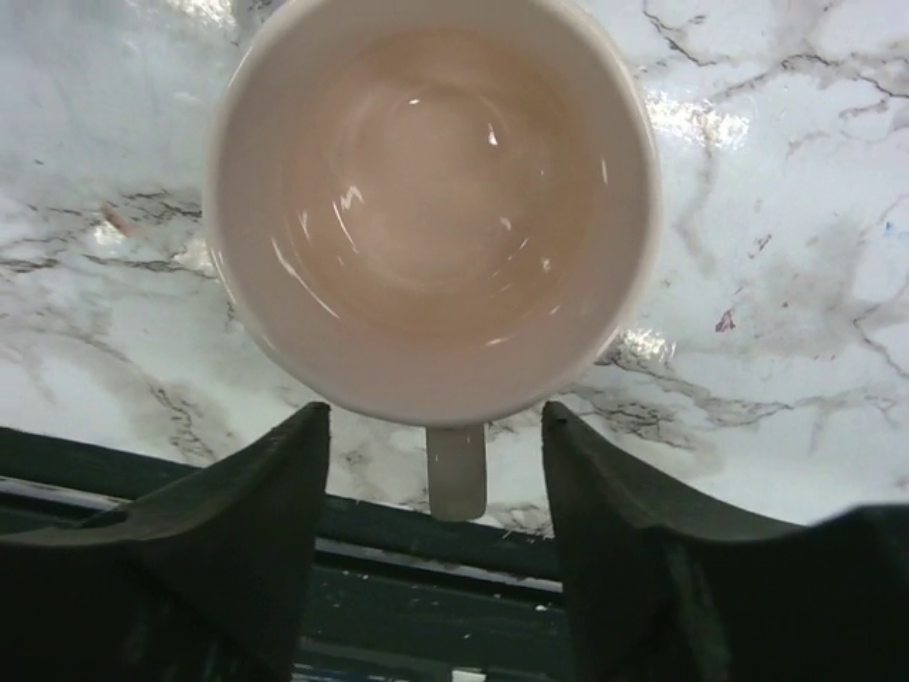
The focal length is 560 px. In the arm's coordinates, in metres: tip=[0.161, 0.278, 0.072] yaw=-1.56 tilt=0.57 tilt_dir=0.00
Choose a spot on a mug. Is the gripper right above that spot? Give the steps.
Mug: at (446, 390)
Going straight down, the gripper lands at: (435, 417)
Error right in the picture ≈ 0.003 m
Error up in the picture ≈ 0.017 m
Picture right, in the arm's axes = (cos(yaw), sin(yaw)) = (cos(-1.56), sin(-1.56)) = (0.011, -1.000)
Picture up, in the arm's axes = (-sin(yaw), cos(yaw)) = (1.000, 0.011)
Move = error right × picture right + error up × picture up = 0.003 × (0.011, -1.000) + 0.017 × (1.000, 0.011) = (0.017, -0.003) m
Goal = tip + move = (0.161, 0.278) + (0.017, -0.003) = (0.178, 0.275) m
Length of the move = √(0.017² + (-0.003)²) = 0.017 m
Lined up (within 0.02 m)? 0.017 < 0.02, so yes
